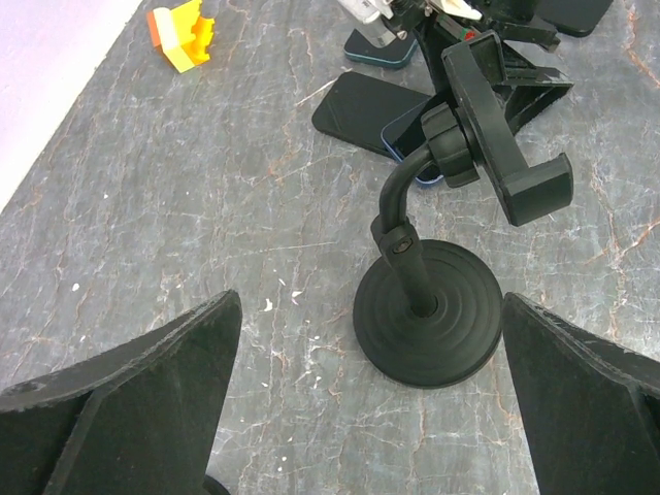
Relative to my fingers, the phone at (397, 59) is on my right.
The approach depth from the fingertips to the stand at (427, 304) is about 8.3 cm.
The axial distance from the jaws to the phone at (397, 59) is 33.9 cm.
Relative to my fingers, the stand at (427, 304) is on my right.
